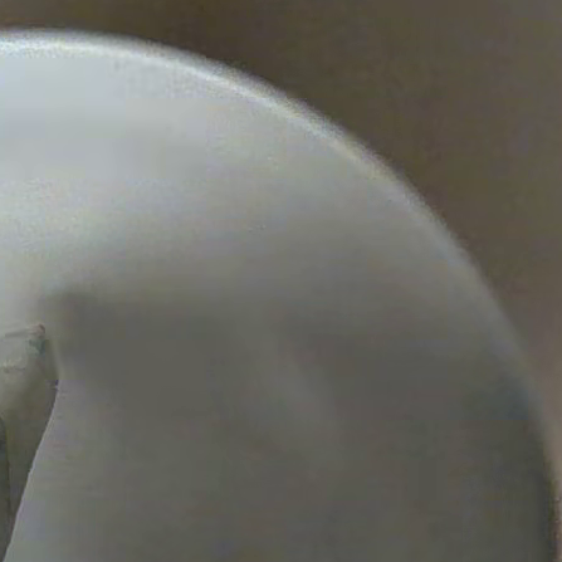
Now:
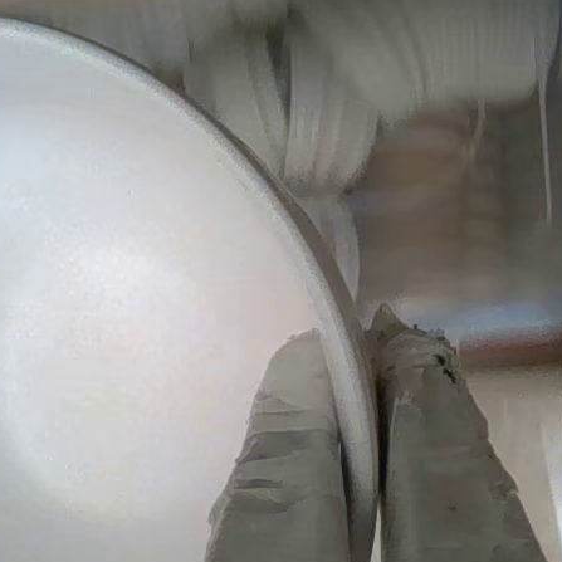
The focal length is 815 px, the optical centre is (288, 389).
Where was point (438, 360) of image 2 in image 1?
on the gripper
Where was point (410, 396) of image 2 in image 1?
on the gripper
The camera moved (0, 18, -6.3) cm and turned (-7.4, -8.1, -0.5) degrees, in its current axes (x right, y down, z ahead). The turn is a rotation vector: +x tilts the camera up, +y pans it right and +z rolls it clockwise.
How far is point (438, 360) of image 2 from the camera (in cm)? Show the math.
Match in image 1: it moves with the camera, so can't triangulate
Estimated depth ~ 11.5 cm
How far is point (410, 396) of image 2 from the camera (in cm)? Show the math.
Match in image 1: it moves with the camera, so can't triangulate
Estimated depth ~ 10.8 cm
